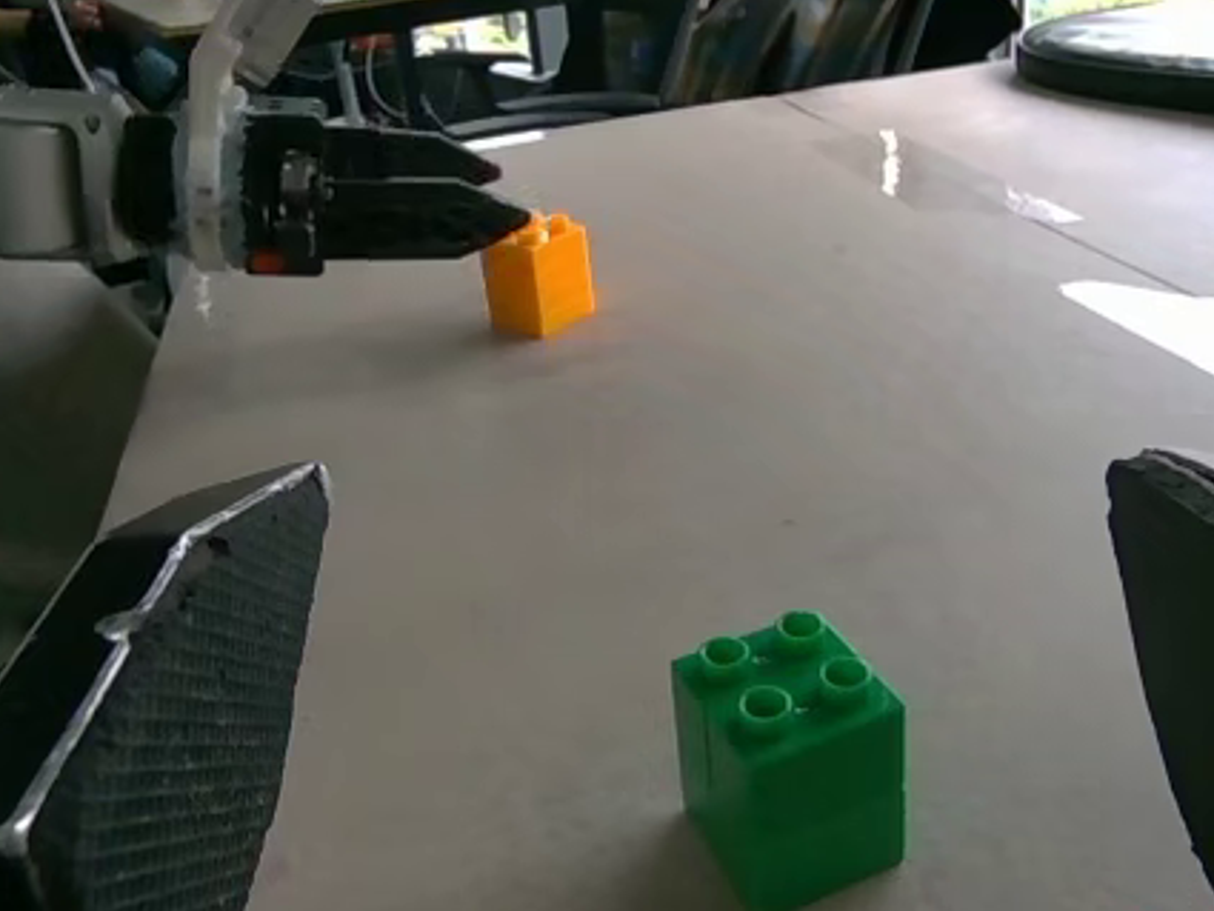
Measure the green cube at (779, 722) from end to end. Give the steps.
Actual span ≈ 4.8 cm
Edges: (740, 635), (851, 883)
Span in pixels = √((851 − 740)² + (883 − 635)²) = 272 px
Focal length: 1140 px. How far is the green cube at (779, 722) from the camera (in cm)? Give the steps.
Distance from the camera = focal length × actual span / span in pixels = 1140 × 4.8 / 272 = 20.1 cm
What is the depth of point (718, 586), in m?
0.286
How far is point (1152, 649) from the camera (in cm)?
9.4
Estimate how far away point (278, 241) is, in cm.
42.0
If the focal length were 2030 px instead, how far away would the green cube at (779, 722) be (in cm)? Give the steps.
Distance from the camera = focal length × actual span / span in pixels = 2030 × 4.8 / 272 = 35.8 cm
